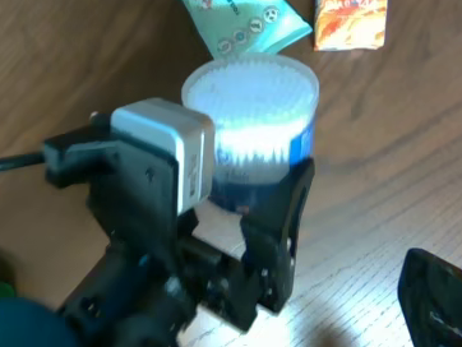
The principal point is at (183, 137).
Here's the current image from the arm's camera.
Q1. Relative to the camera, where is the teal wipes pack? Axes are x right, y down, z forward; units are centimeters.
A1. (5.4, -9.6, 34.8)

